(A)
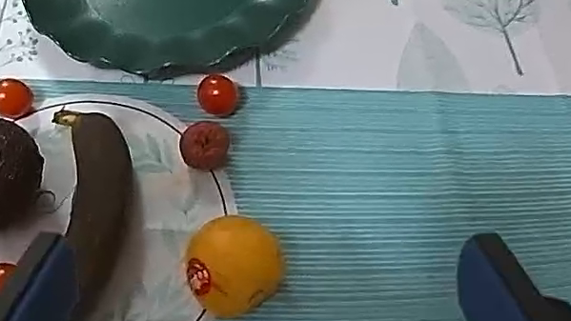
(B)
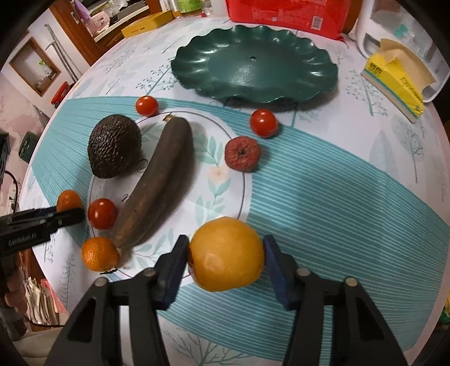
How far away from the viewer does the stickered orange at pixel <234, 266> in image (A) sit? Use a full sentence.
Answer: The stickered orange at pixel <234, 266> in image (A) has a depth from the camera of 11.2 inches.
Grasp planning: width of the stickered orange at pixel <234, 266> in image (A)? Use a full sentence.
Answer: The width of the stickered orange at pixel <234, 266> in image (A) is 2.1 inches.
